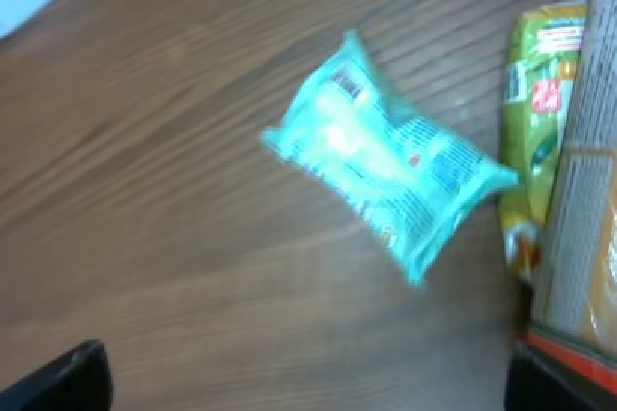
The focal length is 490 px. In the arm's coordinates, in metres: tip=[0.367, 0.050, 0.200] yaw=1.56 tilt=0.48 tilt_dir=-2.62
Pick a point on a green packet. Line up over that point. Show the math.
Green packet: pixel (548, 32)
Spot straight below the gripper: (389, 249)
Error right in the picture ≈ 0.074 m
Error up in the picture ≈ 0.108 m
Picture right, in the arm's axes = (cos(yaw), sin(yaw)) = (cos(1.56), sin(1.56)) = (0.011, 1.000)
Picture up, in the arm's axes = (-sin(yaw), cos(yaw)) = (-1.000, 0.011)
Move = error right × picture right + error up × picture up = 0.074 × (0.011, 1.000) + 0.108 × (-1.000, 0.011) = (-0.107, 0.075) m
New position = tip + move = (0.367, 0.050) + (-0.107, 0.075) = (0.260, 0.125) m
Distance to move = √((-0.107)² + 0.075²) = 0.131 m
Lined up to begin with (within 0.02 m)? 0.131 ≥ 0.02, so no
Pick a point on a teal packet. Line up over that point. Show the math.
Teal packet: pixel (411, 175)
Spot straight below the gripper: (389, 249)
Error right in the picture ≈ 0.011 m
Error up in the picture ≈ 0.039 m
Picture right, in the arm's axes = (cos(yaw), sin(yaw)) = (cos(1.56), sin(1.56)) = (0.011, 1.000)
Picture up, in the arm's axes = (-sin(yaw), cos(yaw)) = (-1.000, 0.011)
Move = error right × picture right + error up × picture up = 0.011 × (0.011, 1.000) + 0.039 × (-1.000, 0.011) = (-0.039, 0.011) m
New position = tip + move = (0.367, 0.050) + (-0.039, 0.011) = (0.328, 0.061) m
Distance to move = √((-0.039)² + 0.011²) = 0.041 m
Lined up to begin with (within 0.02 m)? 0.041 ≥ 0.02, so no
